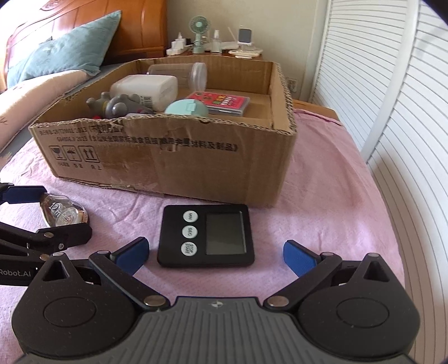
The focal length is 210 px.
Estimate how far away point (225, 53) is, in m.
0.875
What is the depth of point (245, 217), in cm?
16.1
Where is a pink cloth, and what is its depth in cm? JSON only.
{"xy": [330, 206], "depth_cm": 17.8}
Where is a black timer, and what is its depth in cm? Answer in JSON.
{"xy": [198, 235], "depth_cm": 15.1}
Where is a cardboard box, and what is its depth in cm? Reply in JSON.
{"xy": [234, 160], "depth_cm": 13.7}
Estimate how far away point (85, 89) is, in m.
0.212
